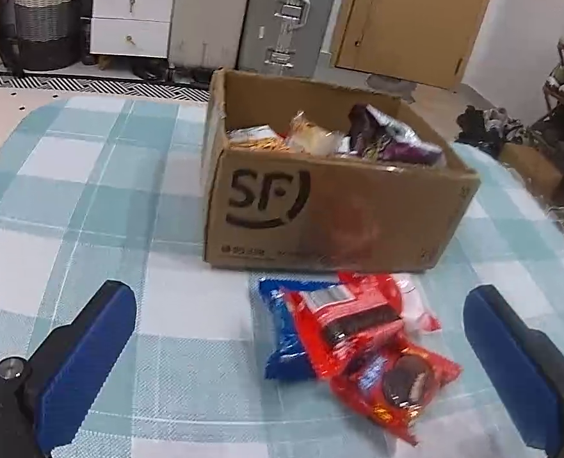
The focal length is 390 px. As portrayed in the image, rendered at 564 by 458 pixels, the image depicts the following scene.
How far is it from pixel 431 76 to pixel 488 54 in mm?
582

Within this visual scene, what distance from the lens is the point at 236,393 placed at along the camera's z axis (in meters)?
0.286

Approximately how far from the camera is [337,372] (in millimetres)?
254

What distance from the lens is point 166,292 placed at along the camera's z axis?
1.122 feet

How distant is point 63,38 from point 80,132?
71.93 inches

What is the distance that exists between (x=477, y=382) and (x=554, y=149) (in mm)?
2028

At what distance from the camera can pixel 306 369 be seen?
0.980 ft

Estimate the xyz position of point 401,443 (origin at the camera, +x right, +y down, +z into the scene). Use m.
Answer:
(0.091, 0.175, 0.272)

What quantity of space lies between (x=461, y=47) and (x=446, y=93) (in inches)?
18.33

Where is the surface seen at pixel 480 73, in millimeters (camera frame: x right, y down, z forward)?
(1803, -1364, 3041)

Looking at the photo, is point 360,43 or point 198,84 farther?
point 360,43

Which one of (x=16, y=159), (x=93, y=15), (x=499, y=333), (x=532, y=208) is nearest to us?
(x=499, y=333)

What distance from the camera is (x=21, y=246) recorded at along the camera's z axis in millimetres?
328

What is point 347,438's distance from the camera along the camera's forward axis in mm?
271

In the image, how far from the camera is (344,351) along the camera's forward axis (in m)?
0.259

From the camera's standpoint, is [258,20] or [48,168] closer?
[48,168]

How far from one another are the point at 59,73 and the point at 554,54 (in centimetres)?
325.7

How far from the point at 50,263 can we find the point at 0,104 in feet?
5.728

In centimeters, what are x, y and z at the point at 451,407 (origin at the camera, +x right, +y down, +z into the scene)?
(14.5, 16.3, 30.2)

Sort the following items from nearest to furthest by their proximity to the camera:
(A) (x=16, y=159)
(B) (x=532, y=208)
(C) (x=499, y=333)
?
(C) (x=499, y=333) → (A) (x=16, y=159) → (B) (x=532, y=208)

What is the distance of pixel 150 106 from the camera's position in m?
0.582

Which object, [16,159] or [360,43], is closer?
[16,159]

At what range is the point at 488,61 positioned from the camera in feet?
9.545
